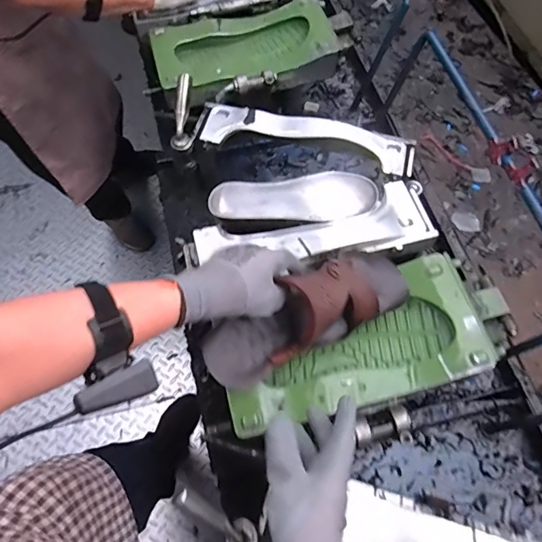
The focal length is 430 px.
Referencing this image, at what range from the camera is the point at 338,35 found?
83.8cm

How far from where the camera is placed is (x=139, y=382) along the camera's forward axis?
39.1cm

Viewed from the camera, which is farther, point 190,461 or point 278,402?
point 190,461

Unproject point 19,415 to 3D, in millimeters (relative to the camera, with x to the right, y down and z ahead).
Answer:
(-757, 433, 1287)

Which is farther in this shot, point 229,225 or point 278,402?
point 229,225

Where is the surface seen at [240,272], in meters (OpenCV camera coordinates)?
(-0.034, 0.002, 0.467)

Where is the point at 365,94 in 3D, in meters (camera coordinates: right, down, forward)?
(0.202, -0.375, 0.911)

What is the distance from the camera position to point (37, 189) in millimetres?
1616

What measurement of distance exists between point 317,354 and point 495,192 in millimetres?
630

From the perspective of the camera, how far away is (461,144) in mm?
1011

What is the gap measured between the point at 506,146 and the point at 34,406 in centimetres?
138.0

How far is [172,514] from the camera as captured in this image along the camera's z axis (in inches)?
47.07

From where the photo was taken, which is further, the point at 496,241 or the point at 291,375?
the point at 496,241

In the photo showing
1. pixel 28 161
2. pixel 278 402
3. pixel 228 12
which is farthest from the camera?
pixel 28 161

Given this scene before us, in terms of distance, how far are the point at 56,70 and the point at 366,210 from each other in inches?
28.26

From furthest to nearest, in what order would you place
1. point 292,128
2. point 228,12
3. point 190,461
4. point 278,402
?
point 190,461
point 228,12
point 292,128
point 278,402

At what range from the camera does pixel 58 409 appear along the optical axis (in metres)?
1.300

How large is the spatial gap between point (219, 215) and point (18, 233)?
1253mm

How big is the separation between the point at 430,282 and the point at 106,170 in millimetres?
934

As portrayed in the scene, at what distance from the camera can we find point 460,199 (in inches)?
36.42

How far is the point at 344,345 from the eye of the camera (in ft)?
1.975

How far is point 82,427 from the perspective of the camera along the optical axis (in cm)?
126.7

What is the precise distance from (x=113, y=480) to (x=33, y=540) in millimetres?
217
